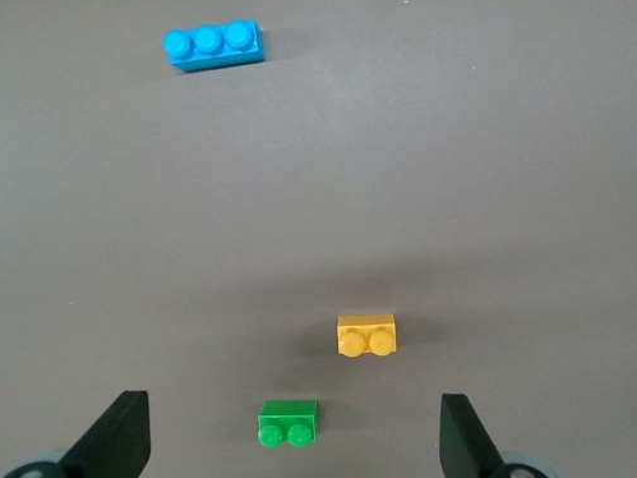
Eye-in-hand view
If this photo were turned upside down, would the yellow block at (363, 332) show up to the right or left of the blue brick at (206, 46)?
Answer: left
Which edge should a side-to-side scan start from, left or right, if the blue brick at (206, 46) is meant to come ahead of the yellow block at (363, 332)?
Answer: left
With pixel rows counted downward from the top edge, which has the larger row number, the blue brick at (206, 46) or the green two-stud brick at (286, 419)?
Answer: the green two-stud brick
